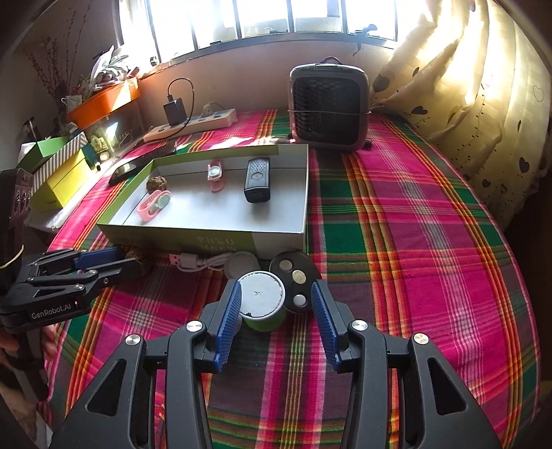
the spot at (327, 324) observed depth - 8 centimetres.
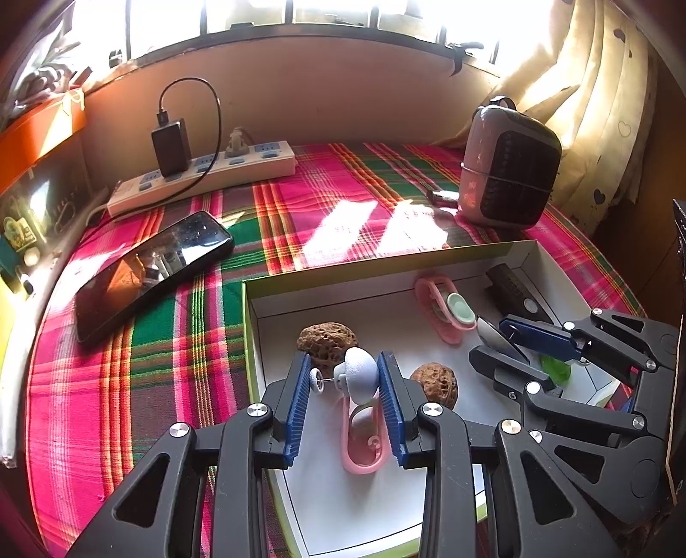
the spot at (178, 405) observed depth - 12 centimetres.
